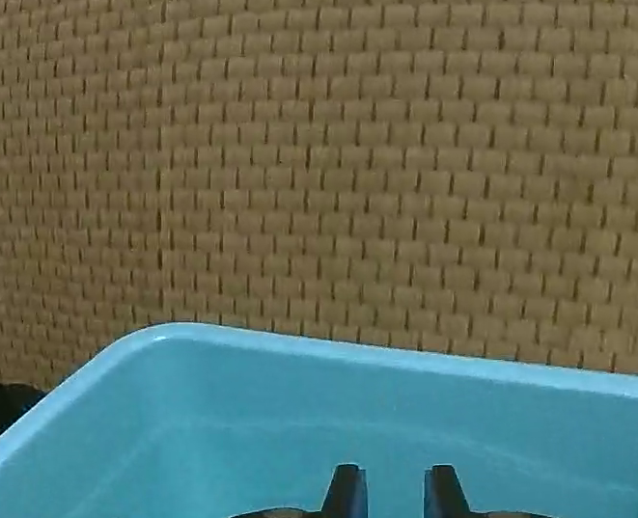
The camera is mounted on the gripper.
- From where the camera is, is the spot at pixel 583,14 the more distant one compared to the spot at pixel 45,310?
- nope
- Along the viewing direction, how far away is the bin at 317,435? Tell me briefly.
- The bin at 317,435 has a depth from the camera of 306 mm.
- What's the distance from my viewpoint to the spot at pixel 227,154? Tell me briefly.
- The range from the camera to the spot at pixel 227,154 is 398 mm.
- Using depth, how far is the bin at 317,435 from the spot at pixel 579,429? Tell me briefly.
- distance from the bin at 317,435 to the spot at pixel 579,429 is roughly 113 mm
- Say the depth of the spot at pixel 579,429. Tell me briefly.
- From where the picture was taken, the spot at pixel 579,429 is about 254 mm away.
